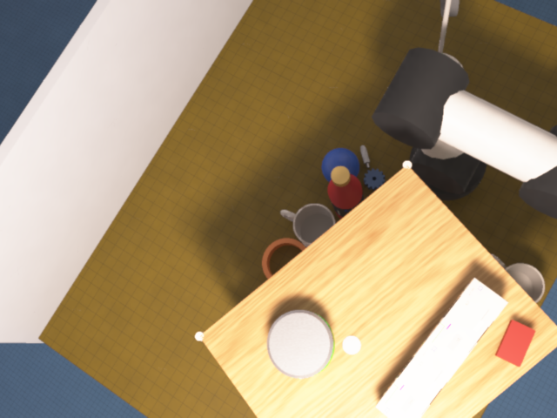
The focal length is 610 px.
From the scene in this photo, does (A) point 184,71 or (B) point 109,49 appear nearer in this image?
(B) point 109,49

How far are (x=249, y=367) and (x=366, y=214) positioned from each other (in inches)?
10.13

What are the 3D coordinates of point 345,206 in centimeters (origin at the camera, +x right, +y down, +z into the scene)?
(11.8, -0.4, 105.8)

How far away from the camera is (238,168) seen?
125.3 centimetres

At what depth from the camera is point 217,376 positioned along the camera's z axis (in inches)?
45.92

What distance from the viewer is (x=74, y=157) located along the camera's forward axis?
1.056 m

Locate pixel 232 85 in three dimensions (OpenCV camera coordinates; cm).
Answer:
(-9.8, -26.4, 129.7)

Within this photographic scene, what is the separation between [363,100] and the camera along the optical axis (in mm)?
1236

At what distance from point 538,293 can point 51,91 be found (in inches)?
34.22

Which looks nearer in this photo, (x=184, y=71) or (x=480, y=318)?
(x=480, y=318)

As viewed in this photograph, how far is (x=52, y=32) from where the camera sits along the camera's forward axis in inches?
97.18

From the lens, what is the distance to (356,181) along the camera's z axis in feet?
3.414

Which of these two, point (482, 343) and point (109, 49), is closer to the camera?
point (482, 343)

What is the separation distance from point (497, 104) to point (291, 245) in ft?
1.606

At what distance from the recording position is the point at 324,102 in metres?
1.251

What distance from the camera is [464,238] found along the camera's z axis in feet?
2.584

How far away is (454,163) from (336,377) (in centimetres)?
45.0

